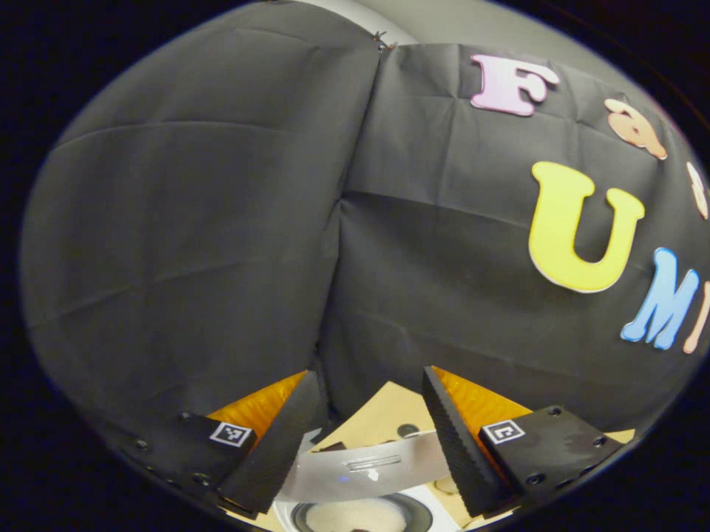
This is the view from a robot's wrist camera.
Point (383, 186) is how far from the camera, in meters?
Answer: Around 0.647 m.
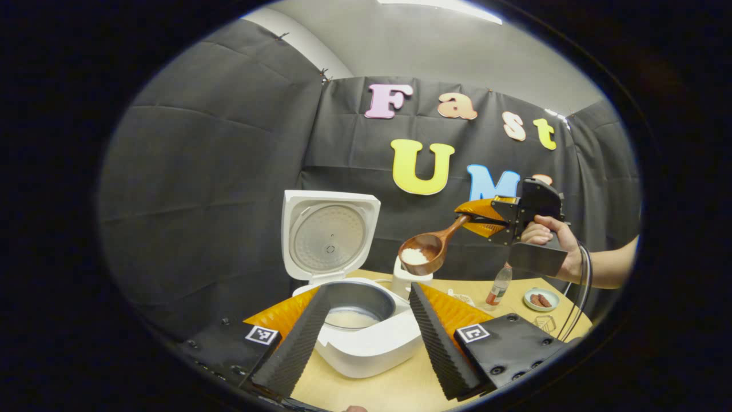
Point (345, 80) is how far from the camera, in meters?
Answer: Around 1.036 m.
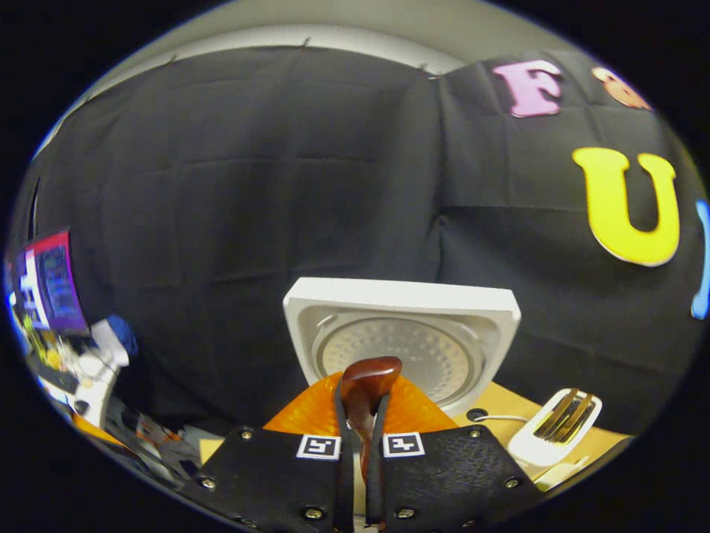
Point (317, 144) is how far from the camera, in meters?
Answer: Around 0.597 m.
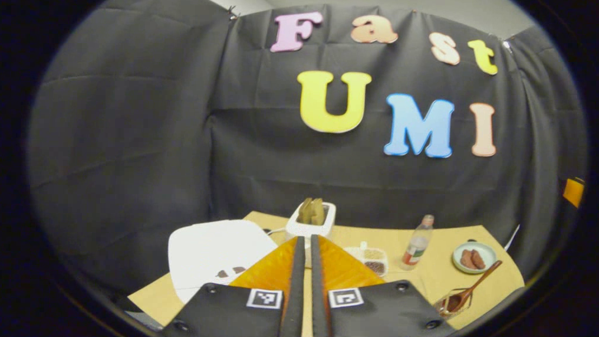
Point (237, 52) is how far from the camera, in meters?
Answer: Around 0.894 m.
